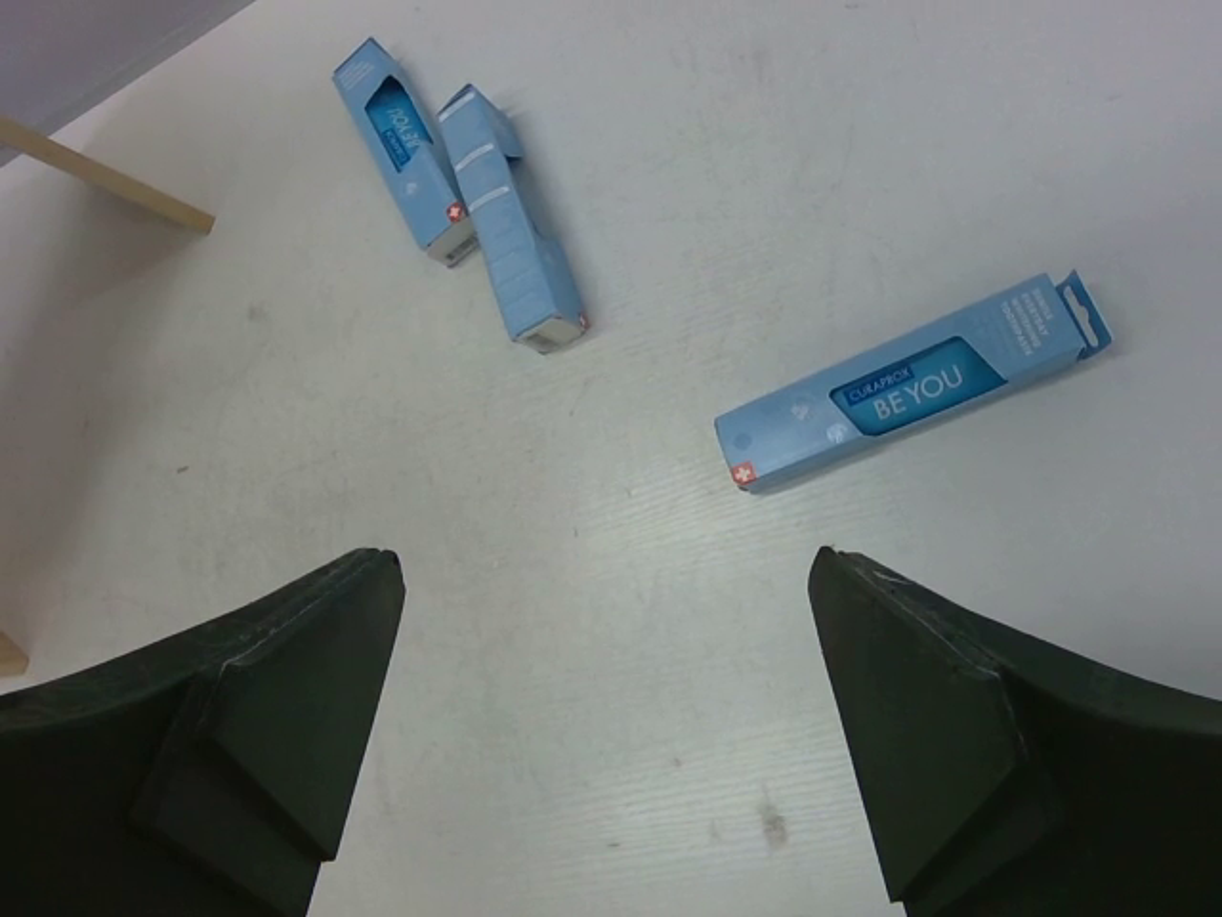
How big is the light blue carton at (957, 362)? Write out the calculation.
Real span ≈ 16.6 cm
Edge pixels: (729, 461), (1093, 304)
Apparent span = √((1093 − 729)² + (461 − 304)²) = 396 px
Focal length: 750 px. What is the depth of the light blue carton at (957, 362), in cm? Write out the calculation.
Distance = focal length × real span / apparent span = 750 × 16.6 / 396 = 31.4 cm
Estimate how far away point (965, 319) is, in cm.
32.5
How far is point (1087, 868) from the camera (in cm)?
6.5
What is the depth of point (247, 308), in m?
0.55
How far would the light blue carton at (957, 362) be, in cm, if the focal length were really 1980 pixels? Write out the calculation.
Distance = focal length × real span / apparent span = 1980 × 16.6 / 396 = 83.0 cm
